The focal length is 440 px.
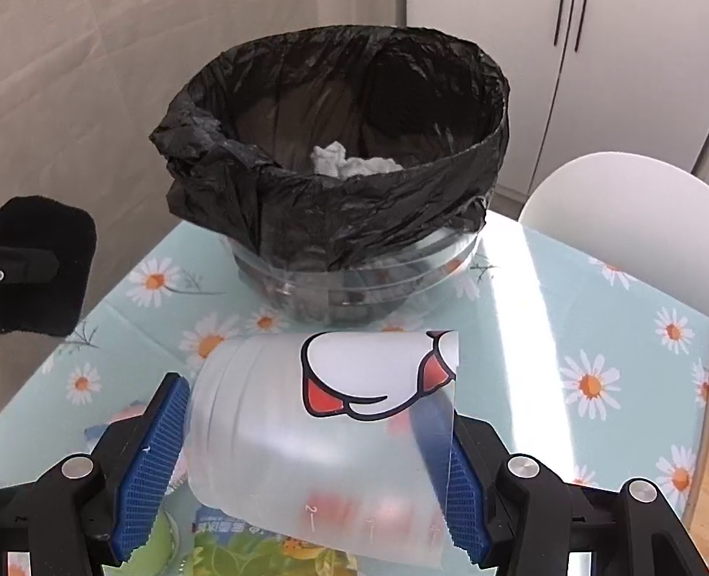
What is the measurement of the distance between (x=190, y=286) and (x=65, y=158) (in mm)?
295

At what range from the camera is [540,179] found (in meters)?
1.391

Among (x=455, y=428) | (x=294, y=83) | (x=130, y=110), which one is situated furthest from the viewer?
(x=130, y=110)

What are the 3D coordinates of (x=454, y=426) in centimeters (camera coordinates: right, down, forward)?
(2.4, 3.2, 9.7)

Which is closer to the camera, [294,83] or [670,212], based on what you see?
[294,83]

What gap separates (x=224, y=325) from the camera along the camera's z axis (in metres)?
0.388

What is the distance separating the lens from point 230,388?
0.109 m

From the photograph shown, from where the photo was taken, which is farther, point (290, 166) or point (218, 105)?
point (290, 166)

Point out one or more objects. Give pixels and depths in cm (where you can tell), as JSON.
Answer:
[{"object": "white chair", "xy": [655, 224], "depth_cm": 44.0}, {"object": "clear plastic cup", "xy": [325, 439]}]

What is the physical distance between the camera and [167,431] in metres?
0.095

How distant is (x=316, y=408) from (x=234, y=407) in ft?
0.072

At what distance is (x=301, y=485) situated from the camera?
9.9 centimetres

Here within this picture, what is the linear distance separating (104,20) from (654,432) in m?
0.776

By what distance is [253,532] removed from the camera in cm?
24.9

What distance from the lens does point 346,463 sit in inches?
3.78

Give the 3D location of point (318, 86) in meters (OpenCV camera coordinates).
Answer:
(-0.031, -0.196, 0.400)

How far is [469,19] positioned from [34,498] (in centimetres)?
138.7

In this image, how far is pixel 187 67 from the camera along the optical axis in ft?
1.985
